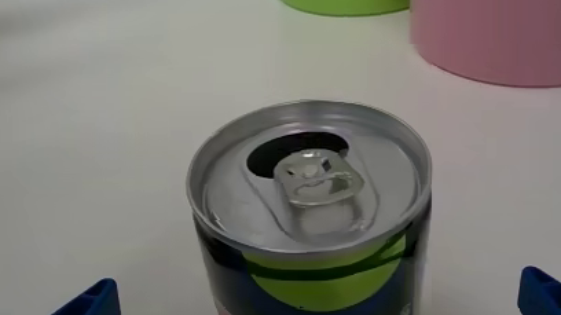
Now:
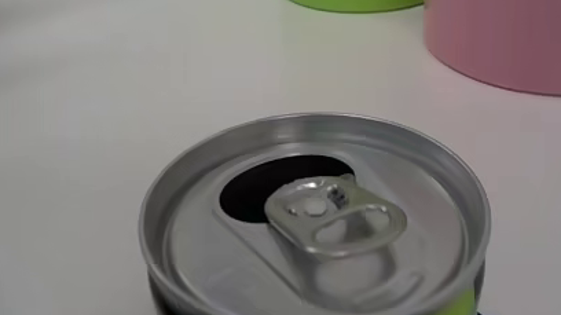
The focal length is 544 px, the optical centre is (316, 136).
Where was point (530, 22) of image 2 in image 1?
[499, 22]
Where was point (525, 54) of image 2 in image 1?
[497, 50]
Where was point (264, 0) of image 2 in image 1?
[265, 6]
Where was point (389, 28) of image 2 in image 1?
[379, 29]
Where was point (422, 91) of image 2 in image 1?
[406, 85]
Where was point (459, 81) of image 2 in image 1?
[440, 76]
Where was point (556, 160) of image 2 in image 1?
[521, 142]
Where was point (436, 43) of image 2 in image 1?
[420, 42]
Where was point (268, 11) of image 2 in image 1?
[268, 16]
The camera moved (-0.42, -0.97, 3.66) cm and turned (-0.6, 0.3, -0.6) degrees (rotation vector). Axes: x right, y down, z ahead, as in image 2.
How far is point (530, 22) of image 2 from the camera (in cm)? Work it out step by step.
In image 1: (499, 22)
Lens distortion: small
Corrected for the turn = (499, 22) rotated by (0.6, -0.3, 0.6) degrees = (497, 18)
Shift in x = 497 - 530 = -33 px
Pixels from centre = 497 - 316 = 181 px
Depth = (focal length × move right - pixels from centre × move ahead) / shift = (544 × (-0.42) - 181 × 3.66) / (-33) = (-228.48 - 662.46) / (-33) = -890.94 / (-33) = 27.0 cm
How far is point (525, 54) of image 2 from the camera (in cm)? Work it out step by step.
In image 1: (497, 50)
Lens distortion: small
Corrected for the turn = (497, 50) rotated by (0.6, -0.3, 0.6) degrees = (495, 46)
Shift in x = 495 - 525 = -30 px
Pixels from centre = 495 - 316 = 179 px
Depth = (focal length × move right - pixels from centre × move ahead) / shift = (544 × (-0.42) - 179 × 3.66) / (-30) = (-228.48 - 655.14) / (-30) = -883.62 / (-30) = 29.5 cm
